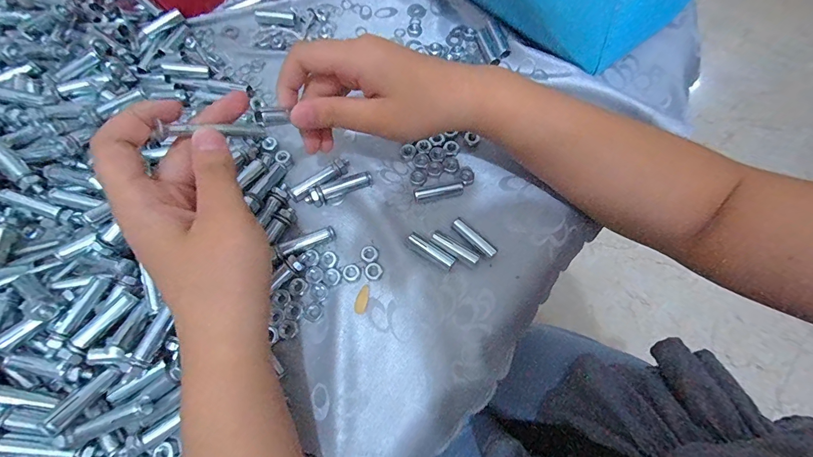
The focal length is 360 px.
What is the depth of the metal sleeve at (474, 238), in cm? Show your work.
Edges: (453, 221), (494, 255)
True size ~ 4.1 cm
Size in the image = sqrt((494 - 453)**2 + (255 - 221)**2) = 53 px
Depth = focal length * true size / size in the image = 360 * 4.1 / 53 = 27.8 cm
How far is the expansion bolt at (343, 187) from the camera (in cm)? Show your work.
Edges: (305, 201), (372, 176)
True size ~ 5.8 cm
Size in the image = sqrt((372 - 305)**2 + (201 - 176)**2) = 72 px
Depth = focal length * true size / size in the image = 360 * 5.8 / 72 = 29.0 cm
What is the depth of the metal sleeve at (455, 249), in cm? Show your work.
Edges: (432, 235), (477, 262)
True size ~ 4.0 cm
Size in the image = sqrt((477 - 432)**2 + (262 - 235)**2) = 52 px
Depth = focal length * true size / size in the image = 360 * 4.0 / 52 = 27.7 cm
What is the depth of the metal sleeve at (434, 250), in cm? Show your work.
Edges: (407, 237), (453, 265)
True size ~ 4.1 cm
Size in the image = sqrt((453 - 407)**2 + (265 - 237)**2) = 54 px
Depth = focal length * true size / size in the image = 360 * 4.1 / 54 = 27.3 cm
